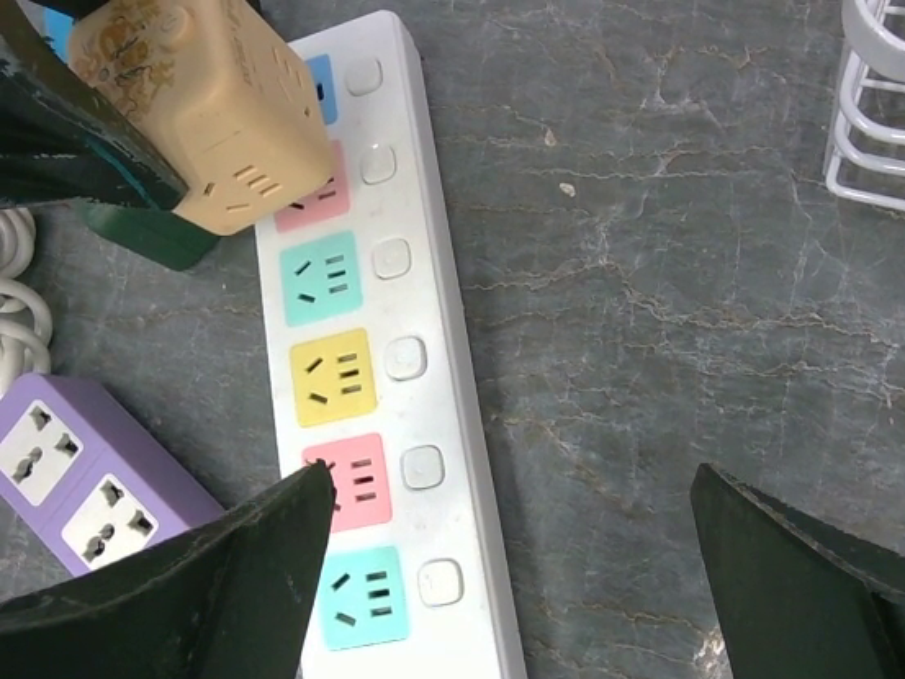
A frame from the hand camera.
Horizontally, the gripper falls on this side of the beige cube plug seen at [198, 72] in the photo: right
The way the white power strip seen at [413, 658] must go, vertically in the frame, to land at the beige cube plug seen at [198, 72] is up.
Measured against the beige cube plug seen at [198, 72], the white power strip seen at [413, 658] falls to the right in the image.
